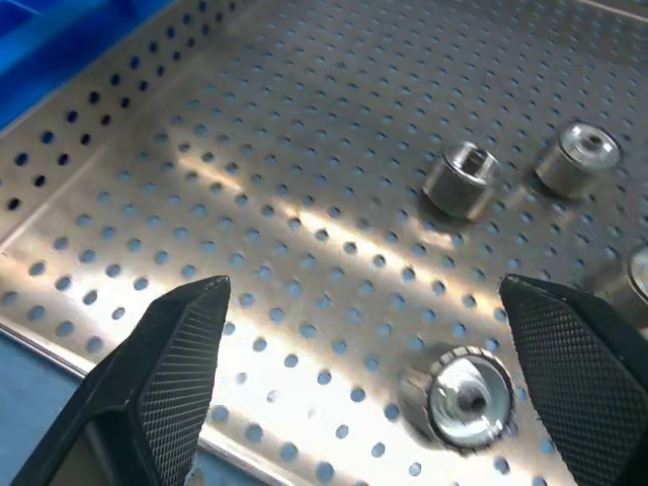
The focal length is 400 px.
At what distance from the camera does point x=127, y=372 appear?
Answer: 6.1 cm
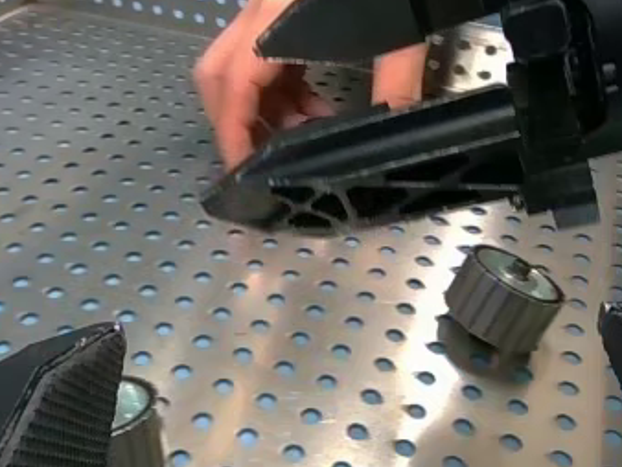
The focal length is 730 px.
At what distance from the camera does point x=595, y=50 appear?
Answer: 14.2 cm
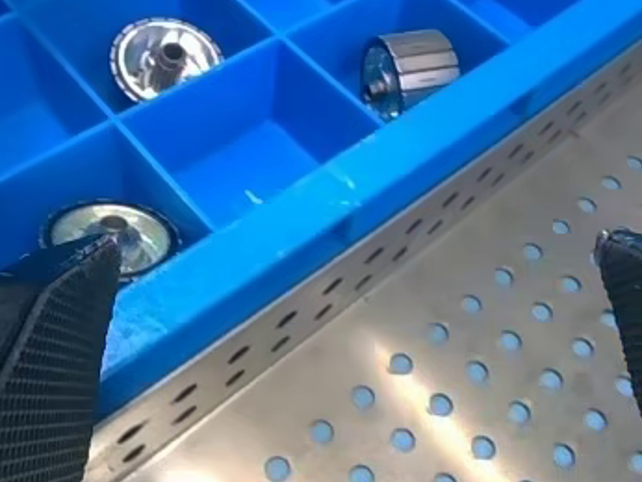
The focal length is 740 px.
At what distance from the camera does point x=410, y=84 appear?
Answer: 23.1 cm
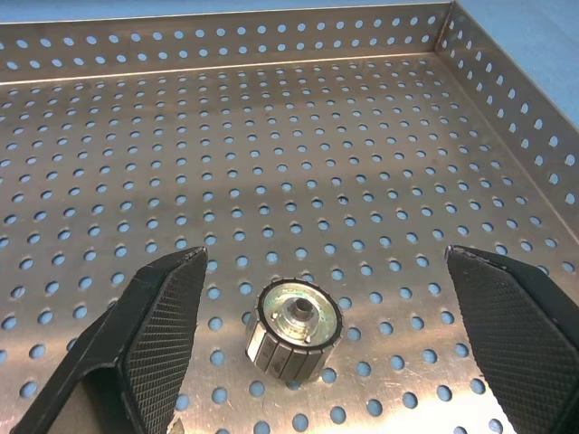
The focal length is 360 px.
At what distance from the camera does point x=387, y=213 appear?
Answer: 22.4 cm
